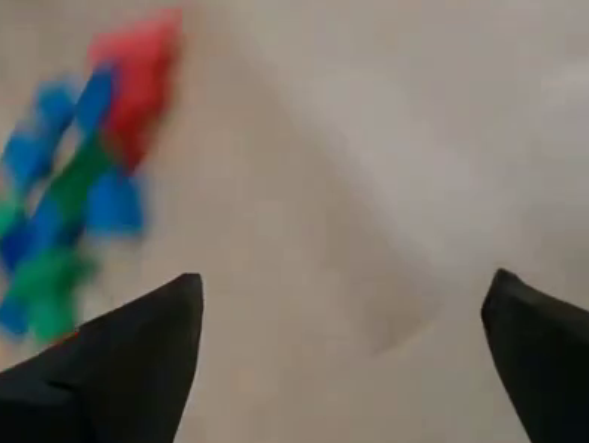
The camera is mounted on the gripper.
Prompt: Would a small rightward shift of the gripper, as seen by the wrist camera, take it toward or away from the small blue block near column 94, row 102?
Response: away from

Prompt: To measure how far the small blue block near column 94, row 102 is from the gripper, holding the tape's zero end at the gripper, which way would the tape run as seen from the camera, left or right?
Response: left

